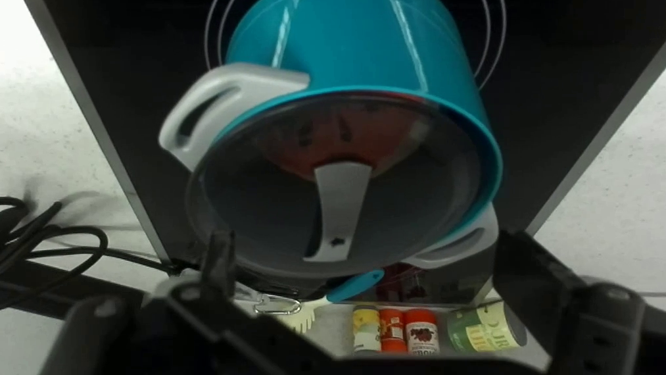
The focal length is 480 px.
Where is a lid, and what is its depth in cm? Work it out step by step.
Pixel: (338, 179)
Endpoints: (186, 209), (479, 160)
Apparent size = √((479 - 186)² + (209 - 160)²) = 297 px
True size ≈ 11.0 cm
Depth = focal length · true size / apparent size = 480 · 11.0 / 297 = 17.8 cm
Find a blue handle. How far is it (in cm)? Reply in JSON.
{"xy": [342, 296], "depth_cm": 45.8}
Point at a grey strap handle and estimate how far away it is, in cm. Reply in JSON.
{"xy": [242, 84], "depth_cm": 14.8}
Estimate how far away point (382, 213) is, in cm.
19.3
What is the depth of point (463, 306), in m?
0.49
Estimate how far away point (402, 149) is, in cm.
16.6
